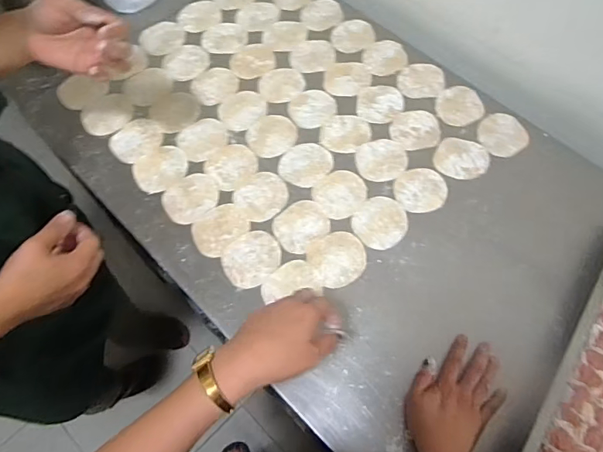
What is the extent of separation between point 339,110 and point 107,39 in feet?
1.309

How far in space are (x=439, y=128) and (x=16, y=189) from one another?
2.071 ft

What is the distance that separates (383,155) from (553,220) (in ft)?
0.878

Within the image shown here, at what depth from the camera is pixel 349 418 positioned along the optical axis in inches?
22.13

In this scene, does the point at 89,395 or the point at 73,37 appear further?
the point at 89,395

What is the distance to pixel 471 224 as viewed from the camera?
68.4 cm

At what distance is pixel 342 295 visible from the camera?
0.626 meters

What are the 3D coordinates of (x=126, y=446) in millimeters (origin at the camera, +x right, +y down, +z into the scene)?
(-136, 172, 353)

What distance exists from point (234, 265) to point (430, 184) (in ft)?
1.068

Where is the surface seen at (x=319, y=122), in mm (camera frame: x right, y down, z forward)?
(30, -173, 759)

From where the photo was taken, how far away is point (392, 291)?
2.083 feet

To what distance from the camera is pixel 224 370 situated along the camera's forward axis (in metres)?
0.368

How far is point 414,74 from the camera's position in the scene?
809 millimetres

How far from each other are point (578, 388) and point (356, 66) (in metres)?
0.599

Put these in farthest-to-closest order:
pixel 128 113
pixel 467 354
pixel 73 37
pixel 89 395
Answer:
1. pixel 89 395
2. pixel 128 113
3. pixel 467 354
4. pixel 73 37

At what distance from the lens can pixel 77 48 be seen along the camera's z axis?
52.2cm

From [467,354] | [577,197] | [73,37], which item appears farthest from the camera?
[577,197]

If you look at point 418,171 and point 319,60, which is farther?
point 319,60

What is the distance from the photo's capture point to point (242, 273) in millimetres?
645

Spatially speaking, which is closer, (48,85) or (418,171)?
(418,171)

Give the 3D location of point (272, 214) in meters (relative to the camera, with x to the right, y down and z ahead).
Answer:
(-0.043, -0.018, 0.684)

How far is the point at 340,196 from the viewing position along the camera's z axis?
0.697 metres

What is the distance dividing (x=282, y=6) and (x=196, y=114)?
0.303 meters
